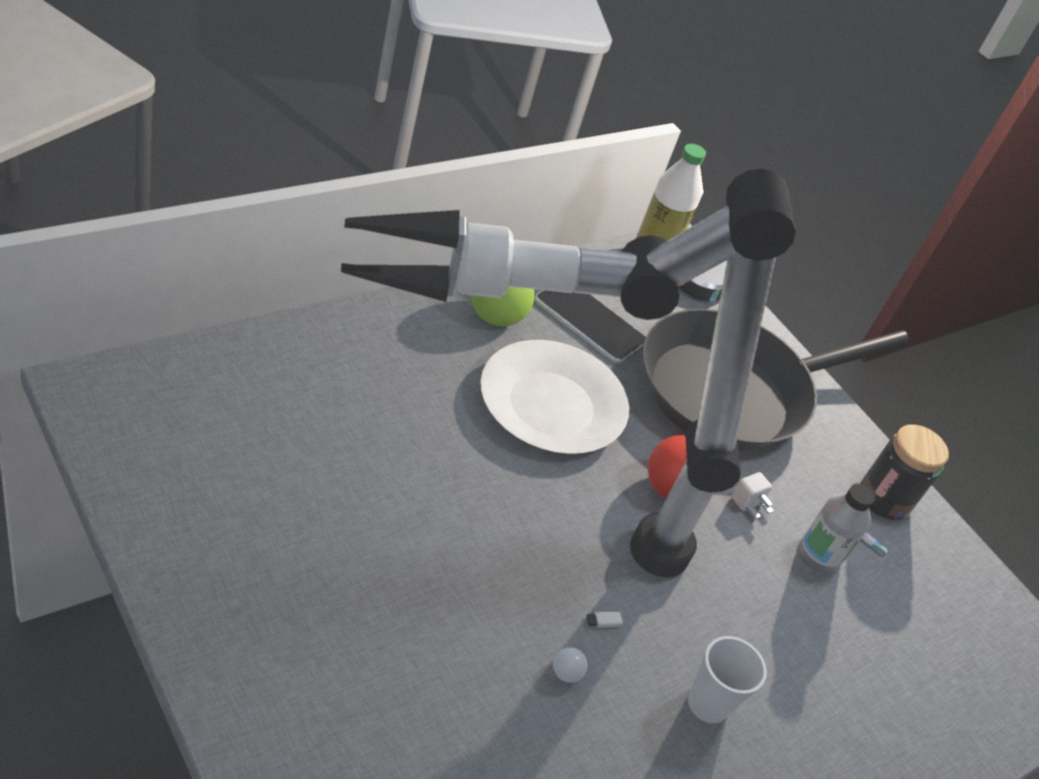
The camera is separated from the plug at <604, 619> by 1.3m.
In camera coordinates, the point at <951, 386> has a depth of 2.8m.
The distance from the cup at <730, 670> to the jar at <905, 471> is 0.4m.
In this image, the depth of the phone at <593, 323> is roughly 1.6m.
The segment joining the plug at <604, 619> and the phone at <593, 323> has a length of 0.5m.
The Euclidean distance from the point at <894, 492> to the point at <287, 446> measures 0.7m.
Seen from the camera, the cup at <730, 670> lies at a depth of 1.3m.
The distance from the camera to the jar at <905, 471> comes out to 1.5m.
